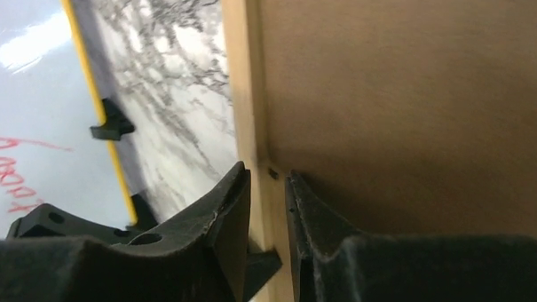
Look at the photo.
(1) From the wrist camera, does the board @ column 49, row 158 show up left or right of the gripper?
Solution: left
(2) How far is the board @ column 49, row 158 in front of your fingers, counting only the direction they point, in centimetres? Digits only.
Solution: 13.7
